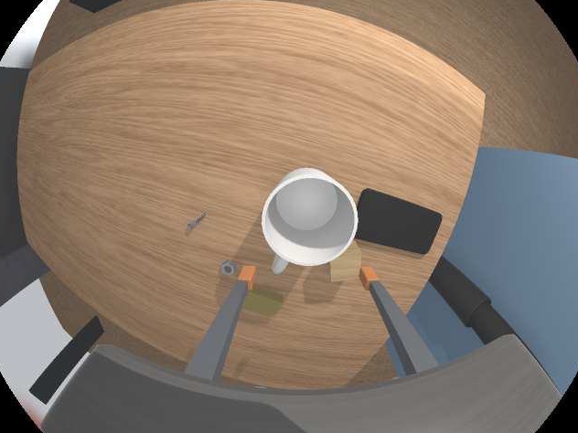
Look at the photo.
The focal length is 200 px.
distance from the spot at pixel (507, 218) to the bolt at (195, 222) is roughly 67.1 cm
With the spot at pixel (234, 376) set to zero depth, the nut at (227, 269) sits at -10.8 cm.
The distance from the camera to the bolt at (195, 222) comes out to 26.6 cm.
